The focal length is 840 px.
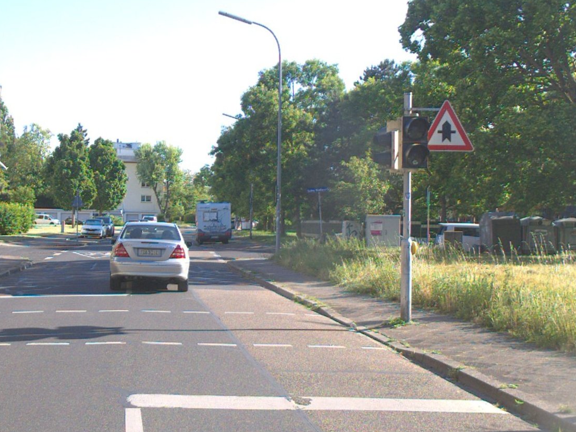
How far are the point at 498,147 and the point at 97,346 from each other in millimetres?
19128

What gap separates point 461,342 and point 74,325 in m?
5.33

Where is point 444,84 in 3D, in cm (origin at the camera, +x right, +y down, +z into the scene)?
(618, -500, 3410)

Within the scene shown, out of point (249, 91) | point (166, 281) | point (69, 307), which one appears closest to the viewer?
point (69, 307)

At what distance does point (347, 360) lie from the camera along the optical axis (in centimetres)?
961

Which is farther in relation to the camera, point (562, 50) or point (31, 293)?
point (562, 50)

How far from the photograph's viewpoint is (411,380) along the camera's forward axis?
28.4 feet

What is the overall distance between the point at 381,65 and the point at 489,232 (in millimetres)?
33766

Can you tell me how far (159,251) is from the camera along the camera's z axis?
1670cm

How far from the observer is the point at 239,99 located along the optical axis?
54.4 meters

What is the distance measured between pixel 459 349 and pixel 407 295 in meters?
5.65

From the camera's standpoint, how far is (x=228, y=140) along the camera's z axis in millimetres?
56840

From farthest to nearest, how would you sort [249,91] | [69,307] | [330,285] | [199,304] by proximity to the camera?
[249,91] → [330,285] → [199,304] → [69,307]

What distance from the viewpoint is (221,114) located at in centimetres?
6252

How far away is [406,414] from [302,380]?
152 centimetres

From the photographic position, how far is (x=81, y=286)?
62.0 ft

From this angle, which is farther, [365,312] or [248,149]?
[248,149]

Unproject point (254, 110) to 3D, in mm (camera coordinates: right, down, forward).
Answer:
(-2215, -6644, 55808)

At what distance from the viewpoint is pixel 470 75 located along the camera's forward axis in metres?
30.1

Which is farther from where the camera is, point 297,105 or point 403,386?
point 297,105

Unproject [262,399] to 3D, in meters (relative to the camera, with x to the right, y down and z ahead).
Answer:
(-0.22, 1.53, 7.38)

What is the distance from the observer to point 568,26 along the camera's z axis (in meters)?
25.2

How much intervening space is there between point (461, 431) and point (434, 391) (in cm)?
163
